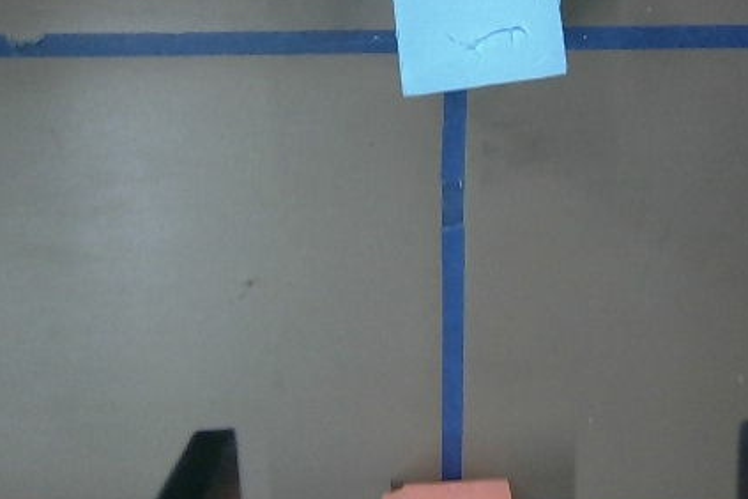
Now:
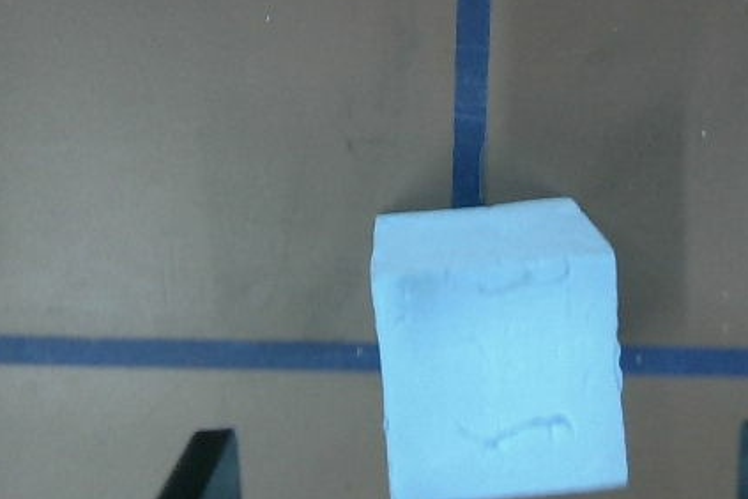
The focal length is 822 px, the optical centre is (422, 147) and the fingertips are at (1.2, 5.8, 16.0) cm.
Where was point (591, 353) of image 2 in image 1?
out of view
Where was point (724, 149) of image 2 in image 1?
out of view
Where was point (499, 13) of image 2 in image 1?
out of view
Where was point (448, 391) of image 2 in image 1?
[440, 9]
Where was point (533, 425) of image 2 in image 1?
[499, 32]
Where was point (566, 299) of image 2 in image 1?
out of view
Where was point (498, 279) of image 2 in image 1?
out of view
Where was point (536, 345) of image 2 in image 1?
out of view
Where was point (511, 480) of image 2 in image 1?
[486, 73]
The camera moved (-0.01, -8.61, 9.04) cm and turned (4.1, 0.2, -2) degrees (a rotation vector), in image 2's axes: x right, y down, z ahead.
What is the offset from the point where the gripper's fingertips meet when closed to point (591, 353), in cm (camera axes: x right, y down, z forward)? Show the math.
Same point in image 1: out of view, so can't triangulate
Estimated depth ≈ 19.6 cm
Right of the camera = (x - centre x) · depth / focal length = (591 - 422) · 19.6 / 822 = 4.0 cm
Down from the camera = (y - centre y) · depth / focal length = (353 - 147) · 19.6 / 822 = 4.9 cm
From the fingertips = (right, down, depth) - fingertips = (4.0, 4.9, 19.6) - (1.2, 5.8, 16.0) = (2.8, -0.9, 3.6) cm
Would the fingertips close on that exact spot? no
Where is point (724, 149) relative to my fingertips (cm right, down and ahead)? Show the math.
Same point in image 1: out of view, so can't triangulate
Estimated depth ≈ 24.7 cm
Right of the camera = (x - centre x) · depth / focal length = (724 - 422) · 24.7 / 822 = 9.1 cm
Down from the camera = (y - centre y) · depth / focal length = (149 - 147) · 24.7 / 822 = 0.1 cm
From the fingertips = (right, down, depth) - fingertips = (9.1, 0.1, 24.7) - (1.2, 5.8, 16.0) = (7.9, -5.7, 8.7) cm
Would the fingertips close on that exact spot? no
